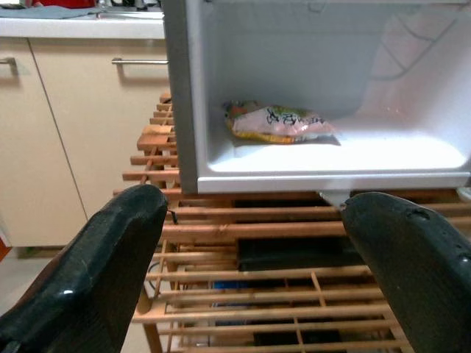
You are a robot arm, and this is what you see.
Query: If the camera stays put, does the wooden slatted rack at 316,298 need to go right or left to end up horizontally centred?
Result: Left
Query: If you start at the wooden slatted rack at 316,298 and move toward the food packet at 275,124 in the picture, do you go down or up?
Result: Up
